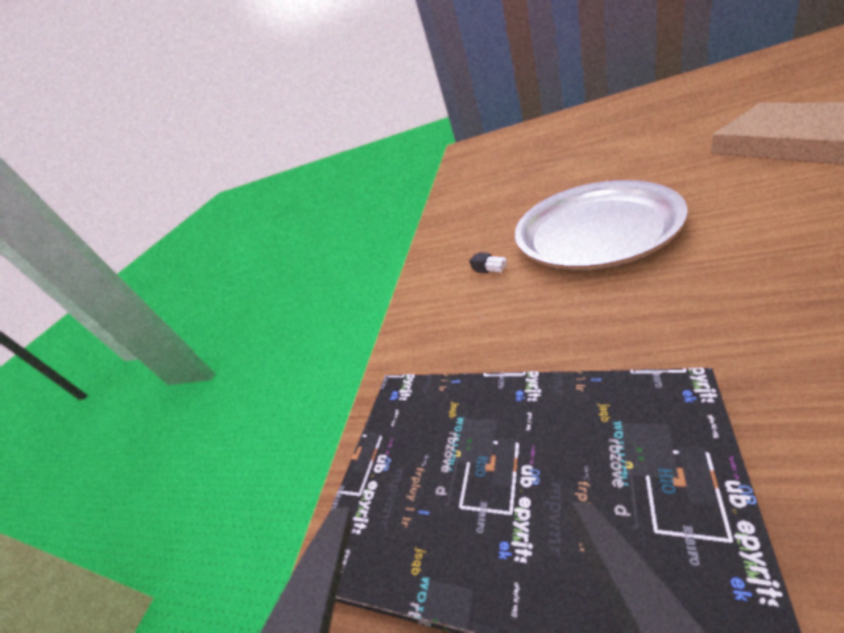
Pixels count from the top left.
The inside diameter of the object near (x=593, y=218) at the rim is 12.4 cm.
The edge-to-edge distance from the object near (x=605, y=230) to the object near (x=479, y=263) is 1.5 cm.
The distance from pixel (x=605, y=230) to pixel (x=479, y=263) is 11.1 cm.
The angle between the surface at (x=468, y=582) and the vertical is 90°.
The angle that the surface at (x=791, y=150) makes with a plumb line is 0°.
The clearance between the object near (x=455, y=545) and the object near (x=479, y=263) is 12.2 cm.
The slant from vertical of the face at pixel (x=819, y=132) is 88°.
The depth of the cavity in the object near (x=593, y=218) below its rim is 1.2 cm.
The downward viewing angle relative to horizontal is 36°.
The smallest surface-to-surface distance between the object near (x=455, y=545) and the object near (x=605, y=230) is 10.1 cm.
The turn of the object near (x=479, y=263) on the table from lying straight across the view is 38°.
